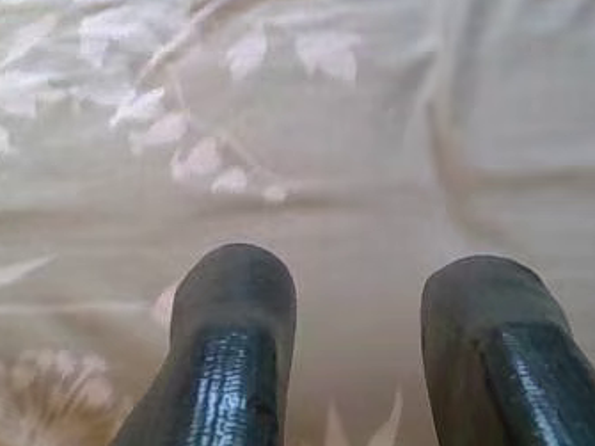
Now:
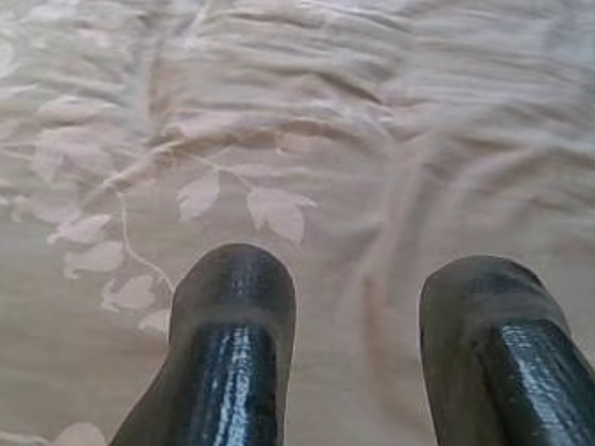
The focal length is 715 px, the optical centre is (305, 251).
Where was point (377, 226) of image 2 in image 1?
[432, 50]
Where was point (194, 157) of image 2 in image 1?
[236, 16]
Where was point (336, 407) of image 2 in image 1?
[415, 233]
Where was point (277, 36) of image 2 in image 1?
out of view
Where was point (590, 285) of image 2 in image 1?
out of view
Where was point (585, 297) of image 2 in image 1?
out of view
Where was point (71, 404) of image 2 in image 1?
[164, 269]
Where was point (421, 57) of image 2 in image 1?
out of view
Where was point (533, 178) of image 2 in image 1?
out of view
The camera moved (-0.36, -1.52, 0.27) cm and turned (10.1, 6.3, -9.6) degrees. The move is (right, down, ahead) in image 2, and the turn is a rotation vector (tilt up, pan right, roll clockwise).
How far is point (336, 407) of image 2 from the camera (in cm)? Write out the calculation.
In image 1: (415, 233)
Lens distortion: small
Without the rotation = (415, 233) rotated by (-10.1, -6.3, 9.6) degrees = (327, 371)
Parallax in y = 371 - 407 = -36 px
Pixels from centre = 371 - 251 = 120 px
Depth = (focal length * move down - pixels from centre * move ahead) / parallax = (715 * (-1.52) - 120 * 0.27) / (-36) = (-1086.8 - 32.4) / (-36) = -1119.2 / (-36) = 31.1 cm
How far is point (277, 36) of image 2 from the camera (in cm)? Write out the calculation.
In image 1: out of view, so can't triangulate
Depth: about 47.2 cm
